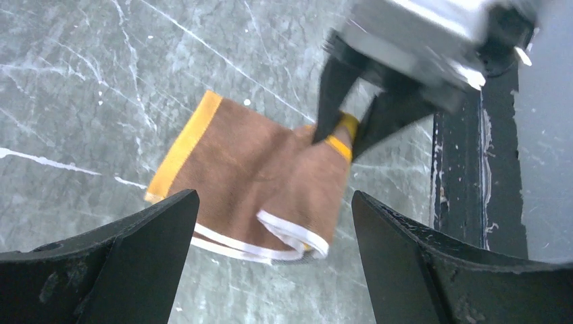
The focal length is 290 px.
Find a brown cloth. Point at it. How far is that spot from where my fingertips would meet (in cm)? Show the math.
Where the fingertips would meet: at (273, 198), depth ≈ 14.9 cm
Brown cloth: at (267, 179), depth ≈ 27.1 cm
Ahead = object depth - fingertip depth = 27.1 - 14.9 = 12.2 cm
Right of the fingertips ≈ -1.0 cm
Down from the fingertips ≈ -0.3 cm
Distance = √(ahead² + right² + down²) = √(12.2² + (-1.0)² + (-0.3)²) = 12.2 cm
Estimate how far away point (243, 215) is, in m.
0.25
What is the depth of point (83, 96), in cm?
28.6
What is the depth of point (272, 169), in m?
0.28
